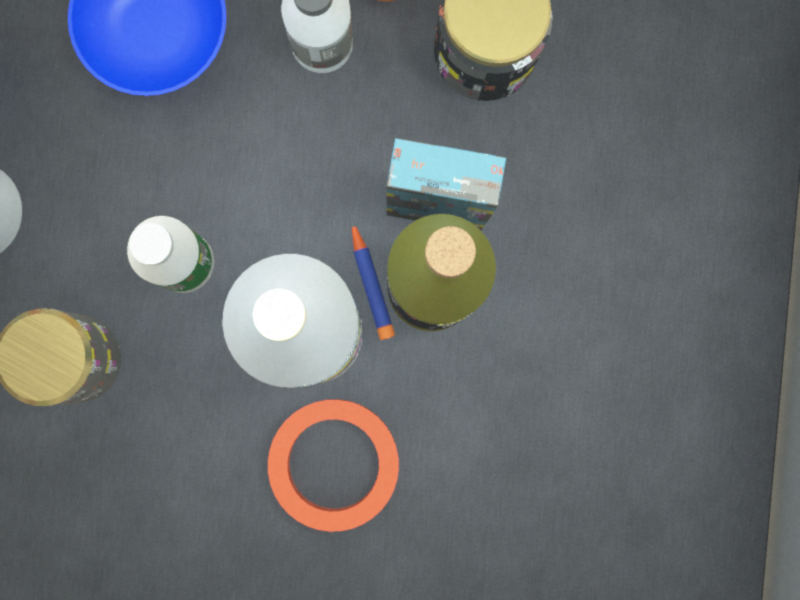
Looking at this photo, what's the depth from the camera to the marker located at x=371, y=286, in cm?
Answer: 101.3 centimeters
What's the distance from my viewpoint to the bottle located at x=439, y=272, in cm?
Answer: 72.5 centimeters
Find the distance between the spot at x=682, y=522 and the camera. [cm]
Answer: 101.7 centimeters
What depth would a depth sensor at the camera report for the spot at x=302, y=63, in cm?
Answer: 102.6 centimeters
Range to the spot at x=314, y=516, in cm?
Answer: 99.0 centimeters
